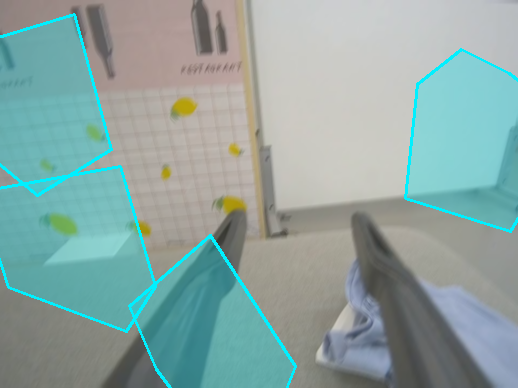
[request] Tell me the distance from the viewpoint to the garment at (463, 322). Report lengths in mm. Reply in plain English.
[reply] That's 223 millimetres.
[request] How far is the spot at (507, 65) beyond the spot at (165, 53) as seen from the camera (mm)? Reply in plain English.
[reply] Depth difference is 140 millimetres.
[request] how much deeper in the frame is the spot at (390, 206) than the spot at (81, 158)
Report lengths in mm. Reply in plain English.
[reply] Something like 281 millimetres.
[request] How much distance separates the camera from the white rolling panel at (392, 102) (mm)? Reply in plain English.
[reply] It's about 950 millimetres away.
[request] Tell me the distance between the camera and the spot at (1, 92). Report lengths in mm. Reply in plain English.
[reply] Close to 794 millimetres.
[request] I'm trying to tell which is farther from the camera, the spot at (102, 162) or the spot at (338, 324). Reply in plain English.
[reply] It's the spot at (102, 162).
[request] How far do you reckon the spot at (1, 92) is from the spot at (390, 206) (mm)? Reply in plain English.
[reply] 1408 millimetres or so.
